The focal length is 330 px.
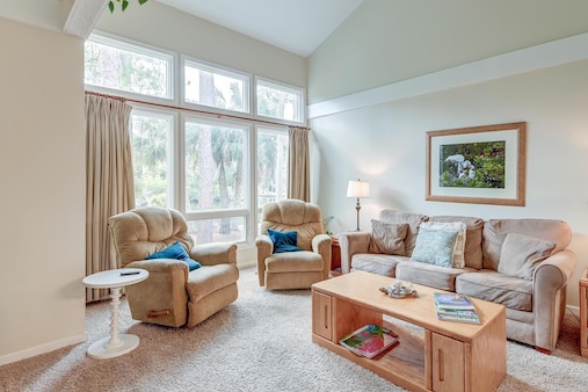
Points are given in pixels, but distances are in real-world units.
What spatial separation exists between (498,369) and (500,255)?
1.38m

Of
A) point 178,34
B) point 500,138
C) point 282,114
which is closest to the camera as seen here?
point 500,138

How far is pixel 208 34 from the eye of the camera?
4.56m

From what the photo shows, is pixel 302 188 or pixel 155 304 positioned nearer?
pixel 155 304

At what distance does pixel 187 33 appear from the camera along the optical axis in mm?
4374

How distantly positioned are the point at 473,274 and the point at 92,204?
12.8ft

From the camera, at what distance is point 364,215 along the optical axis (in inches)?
196

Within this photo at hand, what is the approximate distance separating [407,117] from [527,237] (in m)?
2.13

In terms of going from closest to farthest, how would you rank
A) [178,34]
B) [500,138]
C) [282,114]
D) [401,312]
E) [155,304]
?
[401,312]
[155,304]
[500,138]
[178,34]
[282,114]

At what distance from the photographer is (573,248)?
3086 millimetres

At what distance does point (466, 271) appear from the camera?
10.1 feet

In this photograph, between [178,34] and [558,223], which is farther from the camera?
[178,34]

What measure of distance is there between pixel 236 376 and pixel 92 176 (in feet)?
8.58

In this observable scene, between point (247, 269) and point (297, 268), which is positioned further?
point (247, 269)

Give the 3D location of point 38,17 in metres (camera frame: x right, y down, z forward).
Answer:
(-1.91, -1.35, 2.53)

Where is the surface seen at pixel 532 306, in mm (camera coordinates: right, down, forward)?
(1870, 861, 2479)

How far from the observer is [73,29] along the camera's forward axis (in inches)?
102

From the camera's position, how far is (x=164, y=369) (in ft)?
8.00

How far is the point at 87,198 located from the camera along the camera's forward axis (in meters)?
3.63

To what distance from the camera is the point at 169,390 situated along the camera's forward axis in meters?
2.21

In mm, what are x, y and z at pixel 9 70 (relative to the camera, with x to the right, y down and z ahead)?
(-2044, -919, 2476)

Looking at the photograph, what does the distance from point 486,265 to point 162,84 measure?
14.4 ft

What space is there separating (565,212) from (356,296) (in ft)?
7.95
